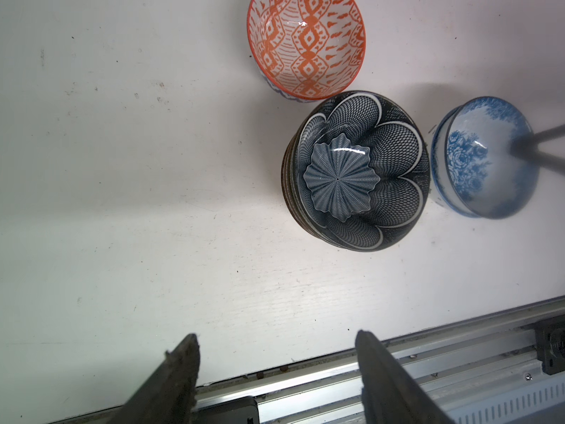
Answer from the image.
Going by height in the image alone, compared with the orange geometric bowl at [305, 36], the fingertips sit lower.
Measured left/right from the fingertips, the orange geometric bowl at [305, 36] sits 27 mm right.
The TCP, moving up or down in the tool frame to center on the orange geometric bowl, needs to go 130 mm up.
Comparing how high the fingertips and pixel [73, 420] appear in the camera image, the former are higher.
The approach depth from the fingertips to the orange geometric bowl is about 258 mm.
